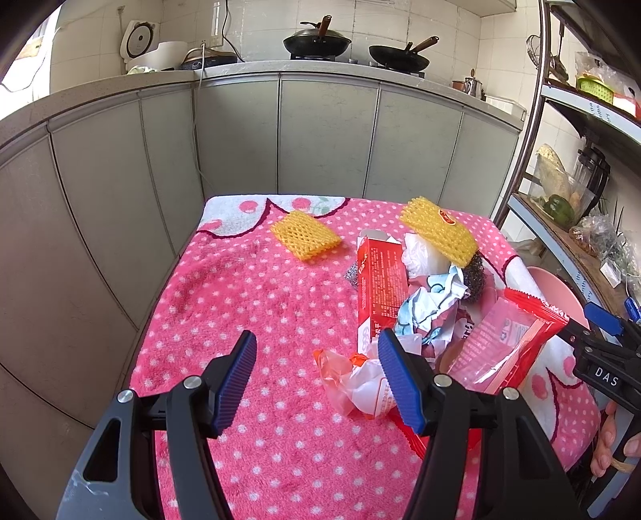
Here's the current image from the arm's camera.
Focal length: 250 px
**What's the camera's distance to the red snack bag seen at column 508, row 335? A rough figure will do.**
13 cm.

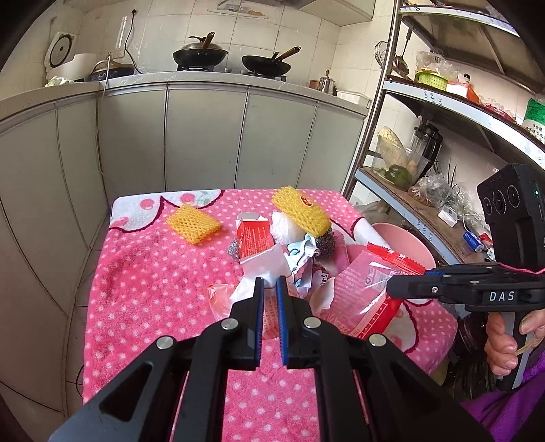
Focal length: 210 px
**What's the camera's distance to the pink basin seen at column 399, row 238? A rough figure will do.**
55 cm.

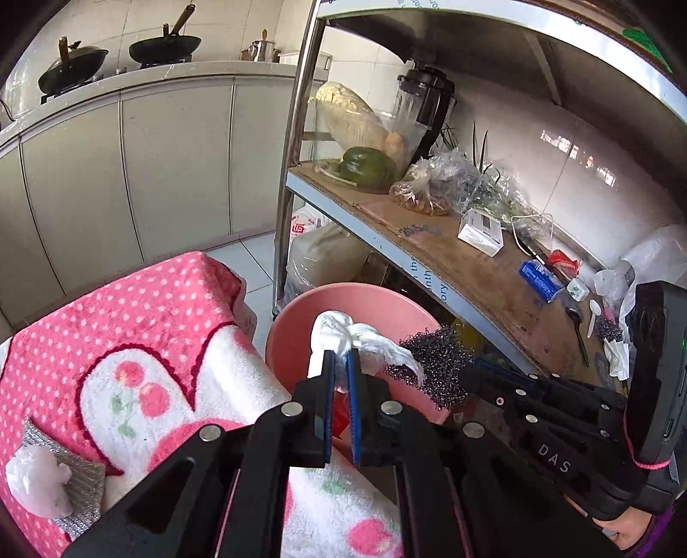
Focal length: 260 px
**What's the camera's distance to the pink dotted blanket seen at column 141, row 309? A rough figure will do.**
22 cm.

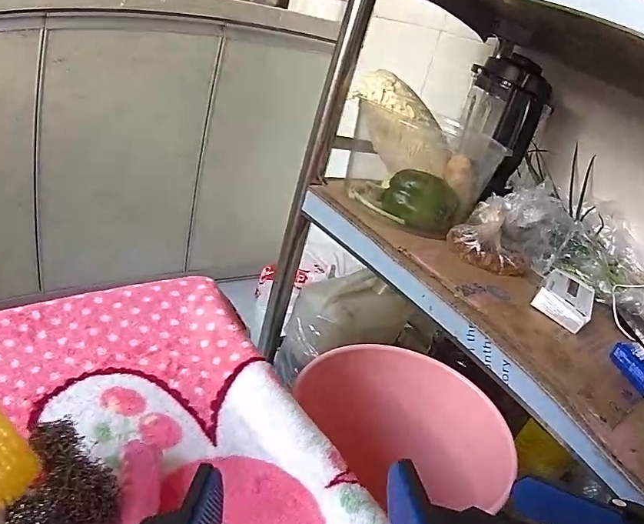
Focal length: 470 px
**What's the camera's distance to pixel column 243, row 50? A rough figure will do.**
102 cm.

